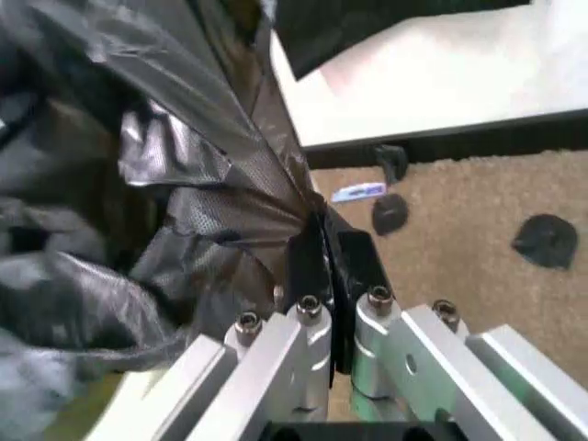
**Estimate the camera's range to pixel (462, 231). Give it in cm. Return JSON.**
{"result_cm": 44.6}

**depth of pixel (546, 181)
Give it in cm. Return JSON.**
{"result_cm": 40.7}

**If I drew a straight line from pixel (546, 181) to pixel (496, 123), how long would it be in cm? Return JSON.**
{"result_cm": 8.8}

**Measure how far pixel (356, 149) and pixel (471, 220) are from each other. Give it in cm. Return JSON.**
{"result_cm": 22.8}

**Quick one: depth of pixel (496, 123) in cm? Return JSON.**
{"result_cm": 43.7}

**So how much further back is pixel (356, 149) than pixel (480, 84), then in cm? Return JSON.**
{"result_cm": 17.7}

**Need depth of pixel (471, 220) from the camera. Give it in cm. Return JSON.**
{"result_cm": 44.4}

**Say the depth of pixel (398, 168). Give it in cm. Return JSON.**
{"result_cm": 54.8}

